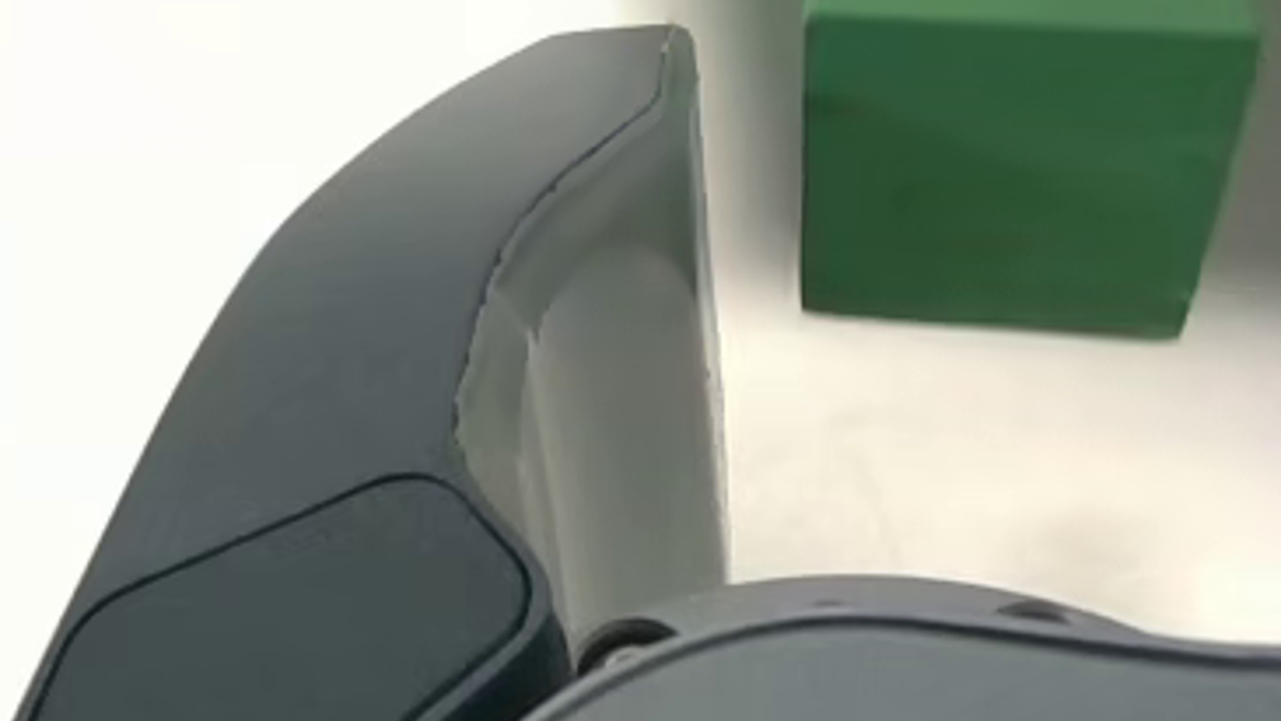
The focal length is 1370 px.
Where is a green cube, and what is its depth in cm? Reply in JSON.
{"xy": [1023, 82], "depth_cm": 12.0}
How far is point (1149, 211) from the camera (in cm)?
12.7
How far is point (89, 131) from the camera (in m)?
0.204
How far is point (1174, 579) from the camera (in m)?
0.234
